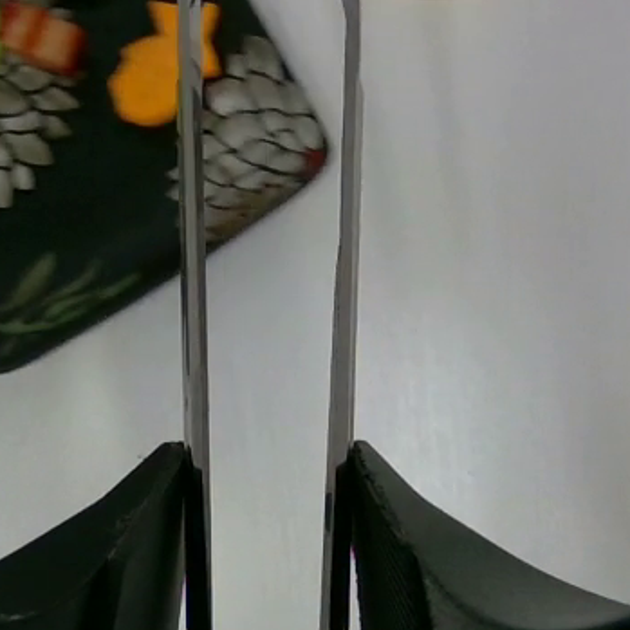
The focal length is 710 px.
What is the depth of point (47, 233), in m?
0.323
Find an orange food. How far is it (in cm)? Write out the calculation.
Position in the image: (37, 35)
Opposite edges: (1, 17), (80, 57)
Span in pixels = sqrt((80 - 1)^2 + (57 - 17)^2) = 89 px
True span: about 3.8 cm
Distance = focal length * true span / span in pixels = 710 * 3.8 / 89 = 30.3 cm
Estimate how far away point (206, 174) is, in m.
0.329
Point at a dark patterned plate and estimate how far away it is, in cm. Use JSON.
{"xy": [24, 206], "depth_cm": 32.2}
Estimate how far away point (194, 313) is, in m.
0.341
